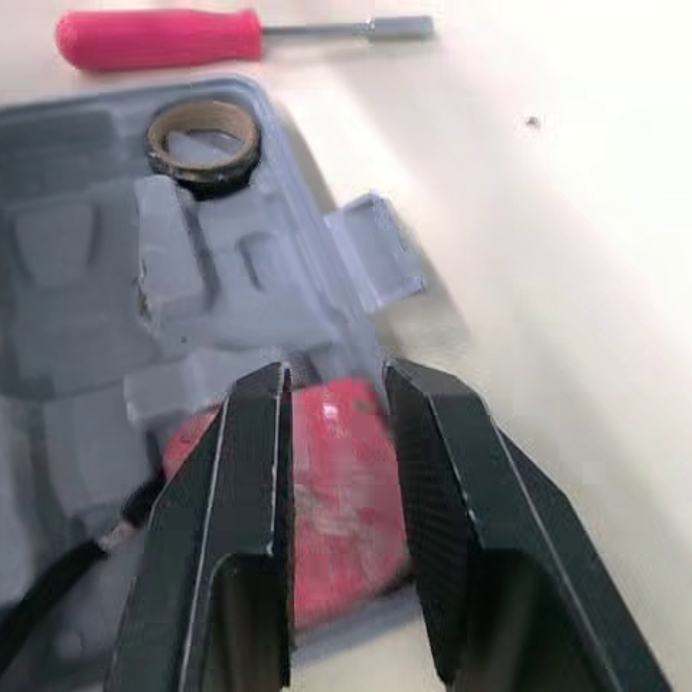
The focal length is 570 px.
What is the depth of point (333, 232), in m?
0.192
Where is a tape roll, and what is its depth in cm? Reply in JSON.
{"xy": [216, 179], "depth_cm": 19.9}
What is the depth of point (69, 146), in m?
0.207
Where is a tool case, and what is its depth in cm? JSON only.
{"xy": [38, 306], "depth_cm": 17.2}
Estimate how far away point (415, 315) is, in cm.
18.8
